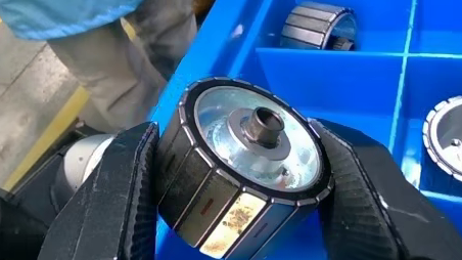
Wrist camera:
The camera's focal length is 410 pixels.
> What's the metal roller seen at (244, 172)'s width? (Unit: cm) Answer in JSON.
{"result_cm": 3.2}
